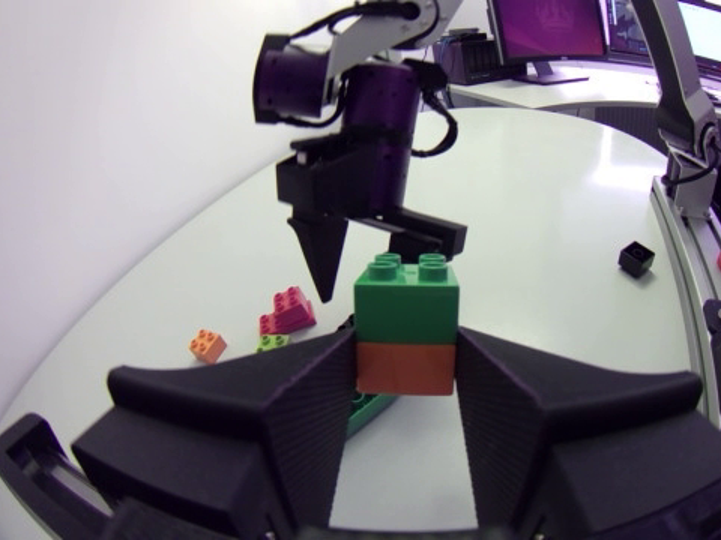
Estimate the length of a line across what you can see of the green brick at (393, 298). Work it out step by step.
True span ≈ 3.2 cm
Edge pixels: (355, 298), (458, 298)
Apparent span = 458 - 355 = 103 px
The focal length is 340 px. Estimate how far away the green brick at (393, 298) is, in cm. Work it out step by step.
Depth = focal length * true span / apparent span = 340 * 3.2 / 103 = 10.6 cm
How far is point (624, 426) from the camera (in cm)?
4.0
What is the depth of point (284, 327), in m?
0.33
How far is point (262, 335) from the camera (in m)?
0.33
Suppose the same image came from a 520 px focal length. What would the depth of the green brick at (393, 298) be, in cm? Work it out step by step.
Depth = focal length * true span / apparent span = 520 * 3.2 / 103 = 16.2 cm
